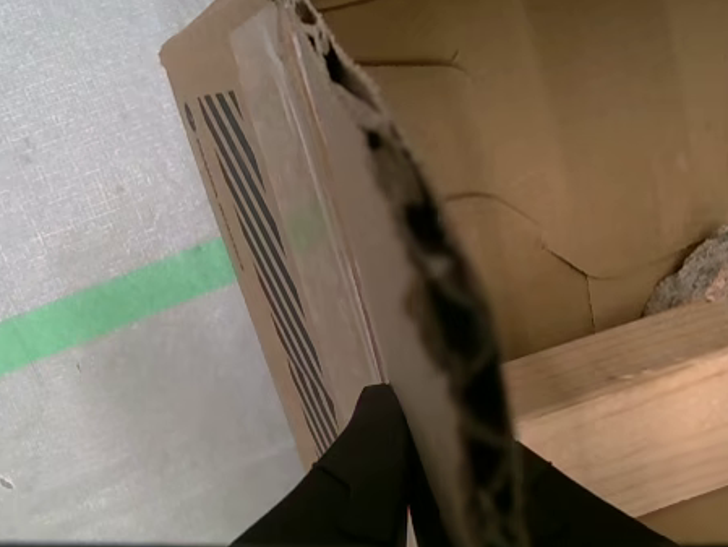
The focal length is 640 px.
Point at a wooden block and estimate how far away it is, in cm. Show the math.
Pixel: (650, 408)
Opposite edges: (624, 324), (681, 500)
Size in the image = sqrt((681 - 624)**2 + (500 - 324)**2) = 185 px
True size ~ 6.0 cm
Depth = focal length * true size / size in the image = 640 * 6.0 / 185 = 20.8 cm
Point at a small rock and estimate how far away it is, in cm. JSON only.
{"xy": [715, 270], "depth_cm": 24.2}
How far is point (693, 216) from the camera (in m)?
0.254
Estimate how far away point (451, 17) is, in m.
0.221
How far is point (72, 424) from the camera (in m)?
0.250
